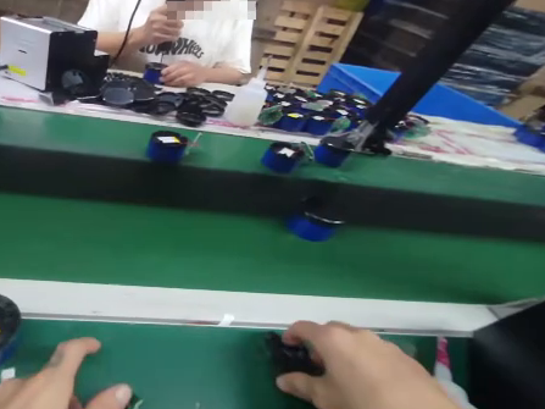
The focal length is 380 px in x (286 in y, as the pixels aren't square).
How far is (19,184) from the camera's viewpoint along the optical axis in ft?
1.607

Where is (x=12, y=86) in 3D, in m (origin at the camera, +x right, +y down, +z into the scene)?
(-0.454, -0.272, 0.563)

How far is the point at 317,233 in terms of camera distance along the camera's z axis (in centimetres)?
53.9

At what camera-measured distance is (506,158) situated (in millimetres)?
1095

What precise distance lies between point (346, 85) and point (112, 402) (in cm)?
149.4

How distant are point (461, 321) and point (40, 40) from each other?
2.502ft

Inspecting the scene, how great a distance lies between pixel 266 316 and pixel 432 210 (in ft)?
1.373

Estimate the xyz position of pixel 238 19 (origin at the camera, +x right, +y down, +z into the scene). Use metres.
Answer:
(-0.073, -0.640, 0.950)

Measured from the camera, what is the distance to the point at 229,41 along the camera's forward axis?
3.178 feet

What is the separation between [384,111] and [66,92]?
579 millimetres

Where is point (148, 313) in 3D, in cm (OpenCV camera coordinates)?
(-11.2, 13.0, 35.6)

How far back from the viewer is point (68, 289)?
1.090 ft

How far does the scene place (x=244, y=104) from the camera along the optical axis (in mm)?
727

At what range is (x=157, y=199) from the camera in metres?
0.568

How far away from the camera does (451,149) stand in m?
1.020

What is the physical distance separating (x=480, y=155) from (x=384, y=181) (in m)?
0.410

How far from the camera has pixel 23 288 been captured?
12.31 inches
